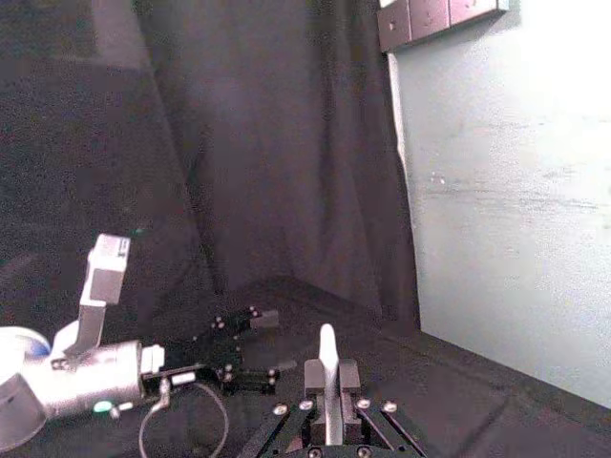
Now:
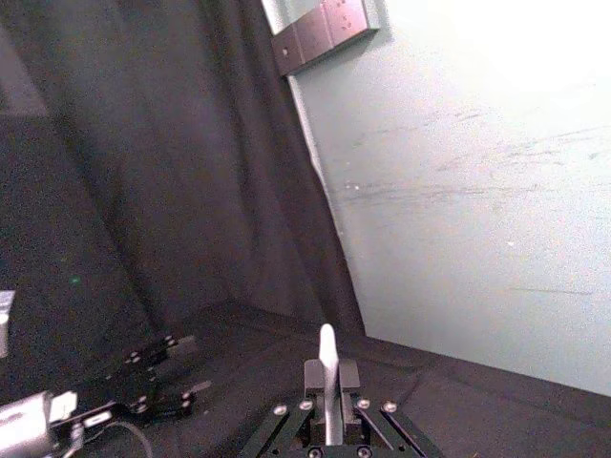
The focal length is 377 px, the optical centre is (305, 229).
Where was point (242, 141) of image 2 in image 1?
[329, 116]
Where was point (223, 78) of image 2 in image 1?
[321, 48]
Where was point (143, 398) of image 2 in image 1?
[229, 367]
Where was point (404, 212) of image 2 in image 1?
[492, 215]
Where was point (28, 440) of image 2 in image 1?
[120, 386]
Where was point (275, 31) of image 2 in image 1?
[384, 4]
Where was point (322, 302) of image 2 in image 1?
[381, 294]
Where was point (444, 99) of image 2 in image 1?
[571, 98]
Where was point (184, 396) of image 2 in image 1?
[270, 372]
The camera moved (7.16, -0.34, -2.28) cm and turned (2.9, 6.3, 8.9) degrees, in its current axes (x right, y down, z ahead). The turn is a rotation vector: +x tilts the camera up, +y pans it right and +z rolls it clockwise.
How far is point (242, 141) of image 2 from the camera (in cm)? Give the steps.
Same point in image 1: (329, 116)
Lens distortion: small
Without the rotation = (329, 116) rotated by (-2.9, -6.3, -8.9) degrees = (272, 137)
Shift in x = 272 - 242 = 30 px
Pixels from centre = 272 - 305 = -33 px
Depth = (focal length * move right - pixels from centre * move ahead) / shift = (377 * 7.16 - (-33) * (-2.28)) / 30 = (2699.32 - 75.24) / 30 = 2624.08 / 30 = 87.5 cm
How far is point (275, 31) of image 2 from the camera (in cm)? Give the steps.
Same point in image 1: (384, 4)
Lens distortion: small
Without the rotation = (384, 4) rotated by (-2.9, -6.3, -8.9) degrees = (307, 26)
Shift in x = 307 - 275 = 32 px
Pixels from centre = 307 - 305 = 2 px
Depth = (focal length * move right - pixels from centre * move ahead) / shift = (377 * 7.16 - 2 * (-2.28)) / 32 = (2699.32 - (-4.56)) / 32 = 2703.88 / 32 = 84.5 cm
